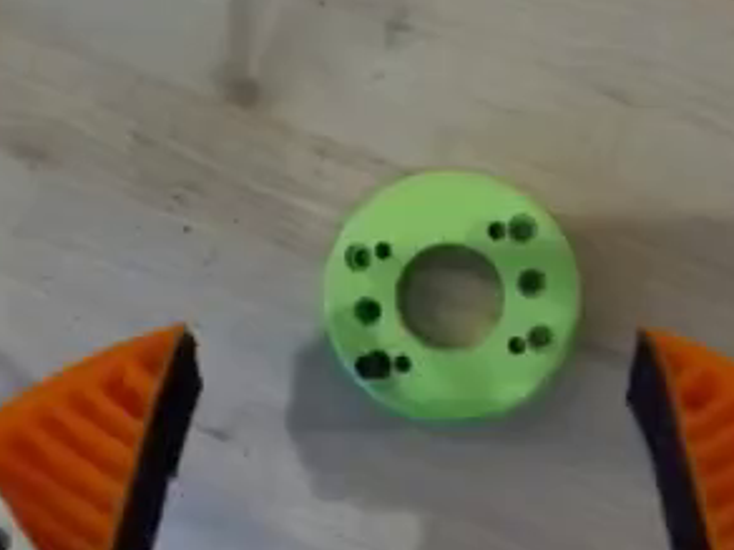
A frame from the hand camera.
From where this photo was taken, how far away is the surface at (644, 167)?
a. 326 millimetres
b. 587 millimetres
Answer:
a.
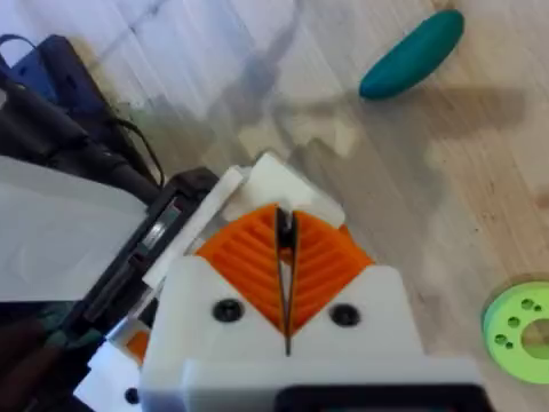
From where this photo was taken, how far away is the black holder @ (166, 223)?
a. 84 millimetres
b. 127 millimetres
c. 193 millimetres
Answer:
c.
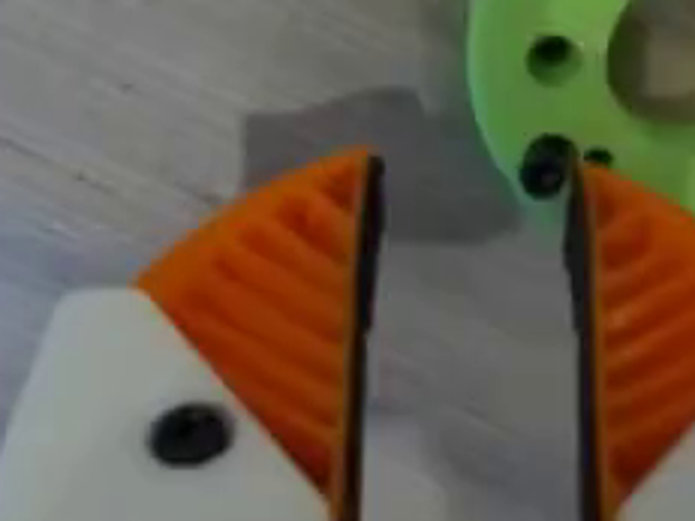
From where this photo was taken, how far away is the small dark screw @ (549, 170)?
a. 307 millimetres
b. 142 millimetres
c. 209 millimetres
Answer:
c.
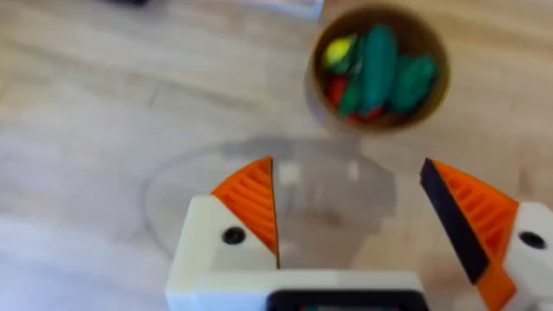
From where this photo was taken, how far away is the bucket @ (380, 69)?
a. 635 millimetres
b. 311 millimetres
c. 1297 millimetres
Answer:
b.
